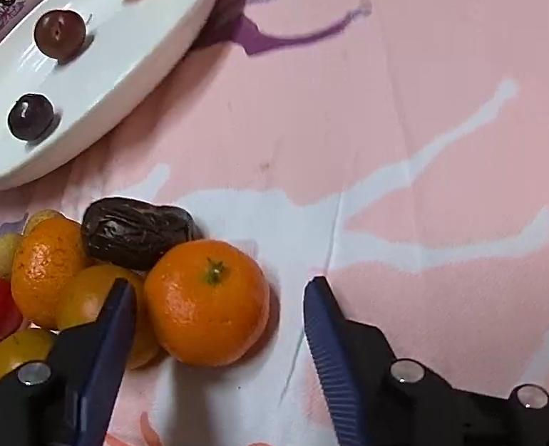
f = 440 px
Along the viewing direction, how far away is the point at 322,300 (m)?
About 0.111 metres

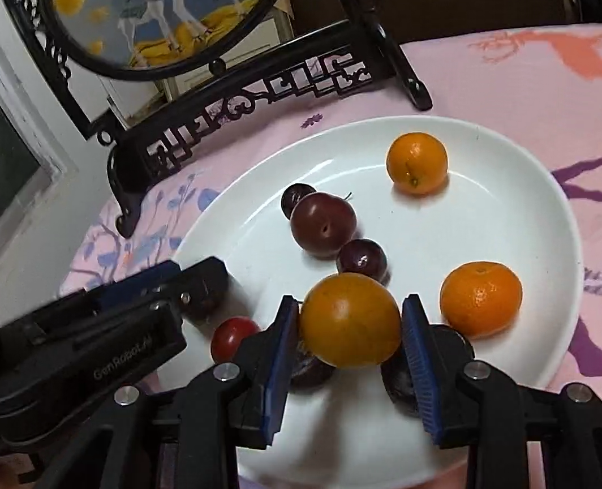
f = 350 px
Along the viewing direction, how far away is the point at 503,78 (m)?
About 0.281 metres

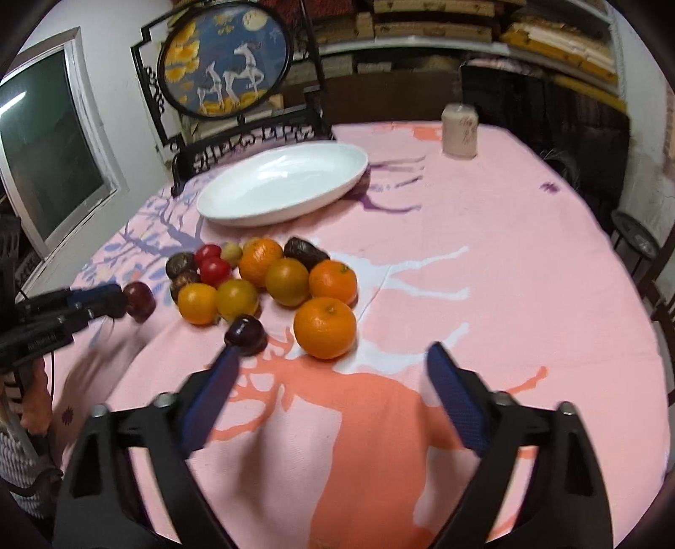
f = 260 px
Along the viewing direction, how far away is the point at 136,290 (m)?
About 0.218 metres

